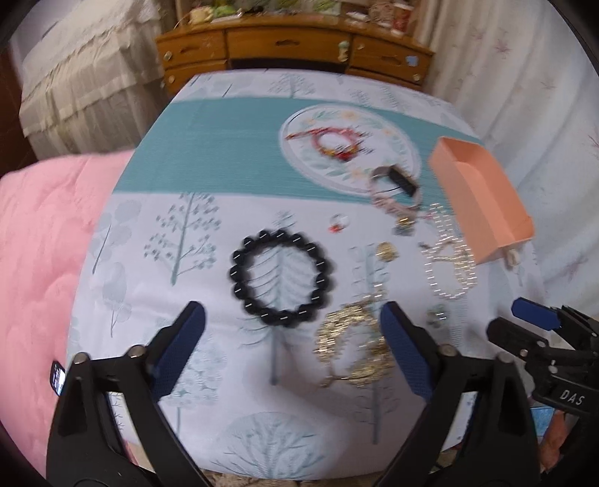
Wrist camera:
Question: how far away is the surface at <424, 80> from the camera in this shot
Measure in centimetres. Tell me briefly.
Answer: Roughly 70.9 cm.

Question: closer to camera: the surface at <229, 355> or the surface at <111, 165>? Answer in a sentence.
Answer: The nearer one is the surface at <229, 355>.

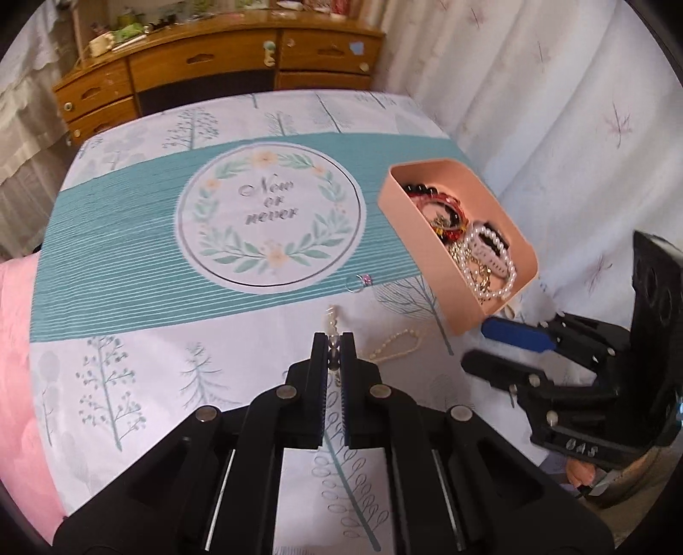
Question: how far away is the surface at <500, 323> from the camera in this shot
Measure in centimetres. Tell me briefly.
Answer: Roughly 15.9 cm.

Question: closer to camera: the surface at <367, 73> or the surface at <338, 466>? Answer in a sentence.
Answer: The nearer one is the surface at <338, 466>.

